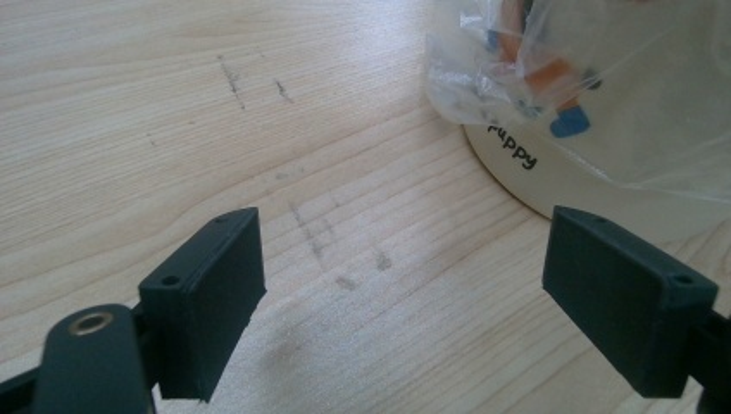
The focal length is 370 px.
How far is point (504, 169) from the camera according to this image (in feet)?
0.51

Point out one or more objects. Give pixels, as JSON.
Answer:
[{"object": "clear plastic bag", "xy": [621, 95]}]

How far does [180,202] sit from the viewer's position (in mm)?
150

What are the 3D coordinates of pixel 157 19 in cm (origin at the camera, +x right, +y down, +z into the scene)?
(-11.5, -10.4, 20.7)

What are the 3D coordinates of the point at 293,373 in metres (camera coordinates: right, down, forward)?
(-0.023, 0.054, 0.121)

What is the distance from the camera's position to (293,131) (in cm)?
17.1

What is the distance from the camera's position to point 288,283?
0.14m

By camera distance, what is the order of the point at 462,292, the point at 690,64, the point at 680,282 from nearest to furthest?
the point at 680,282
the point at 690,64
the point at 462,292

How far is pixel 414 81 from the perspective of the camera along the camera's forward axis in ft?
0.63

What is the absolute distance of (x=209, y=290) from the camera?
7.0cm

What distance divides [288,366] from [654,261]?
10.4 centimetres

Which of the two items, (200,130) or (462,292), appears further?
(200,130)

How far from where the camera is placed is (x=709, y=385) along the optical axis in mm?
61

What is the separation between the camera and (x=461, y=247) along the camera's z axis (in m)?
0.15

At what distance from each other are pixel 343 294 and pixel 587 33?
0.352ft

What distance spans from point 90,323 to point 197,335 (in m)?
0.02

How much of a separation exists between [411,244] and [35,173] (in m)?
0.16

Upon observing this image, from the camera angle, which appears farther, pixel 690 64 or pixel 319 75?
pixel 319 75
